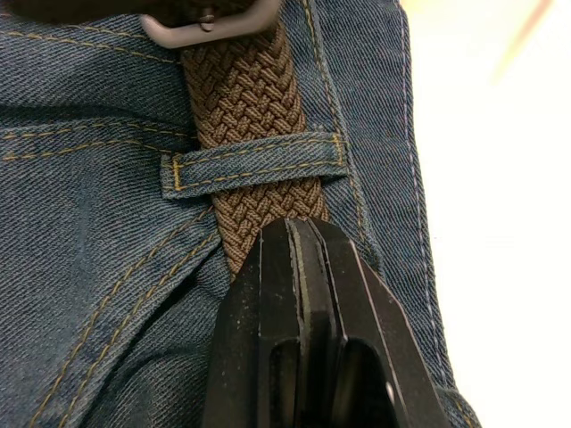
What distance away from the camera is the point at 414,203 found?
0.10m

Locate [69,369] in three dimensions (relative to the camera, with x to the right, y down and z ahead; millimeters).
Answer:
(-49, 35, 79)

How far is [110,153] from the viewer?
0.09m

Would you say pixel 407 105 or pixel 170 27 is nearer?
pixel 170 27

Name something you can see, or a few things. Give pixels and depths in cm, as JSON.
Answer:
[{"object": "buckle", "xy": [211, 22], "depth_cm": 8.3}]

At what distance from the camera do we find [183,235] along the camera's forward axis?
9.4 cm

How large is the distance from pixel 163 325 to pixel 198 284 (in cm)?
1.4

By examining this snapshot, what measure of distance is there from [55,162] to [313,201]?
0.07 metres

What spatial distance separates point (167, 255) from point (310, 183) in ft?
0.14

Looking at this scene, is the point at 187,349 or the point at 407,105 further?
the point at 407,105

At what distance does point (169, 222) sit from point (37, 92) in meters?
0.05

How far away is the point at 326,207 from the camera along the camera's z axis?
98 millimetres

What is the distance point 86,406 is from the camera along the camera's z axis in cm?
7.5

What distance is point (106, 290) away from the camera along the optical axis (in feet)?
0.28

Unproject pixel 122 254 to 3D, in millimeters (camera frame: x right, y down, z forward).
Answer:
(-41, 10, 89)

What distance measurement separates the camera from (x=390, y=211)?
0.10m

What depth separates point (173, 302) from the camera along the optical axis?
9.0 centimetres
